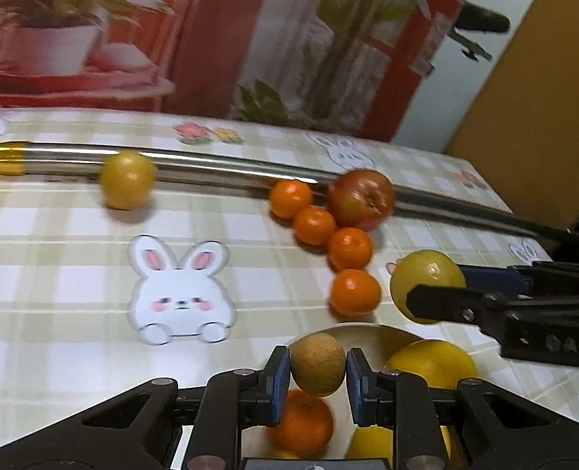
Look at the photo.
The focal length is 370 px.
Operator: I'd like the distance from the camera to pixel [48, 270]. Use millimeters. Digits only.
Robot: 215
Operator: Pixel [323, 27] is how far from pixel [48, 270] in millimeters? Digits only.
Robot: 586
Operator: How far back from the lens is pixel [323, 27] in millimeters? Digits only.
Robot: 588
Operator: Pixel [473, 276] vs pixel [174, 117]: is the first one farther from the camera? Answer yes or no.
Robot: no
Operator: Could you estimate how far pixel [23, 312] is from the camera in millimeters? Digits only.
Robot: 186
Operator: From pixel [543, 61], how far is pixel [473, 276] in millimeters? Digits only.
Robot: 563
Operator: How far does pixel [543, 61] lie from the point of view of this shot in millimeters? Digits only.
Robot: 499
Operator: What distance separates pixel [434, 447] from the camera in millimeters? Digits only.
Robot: 58
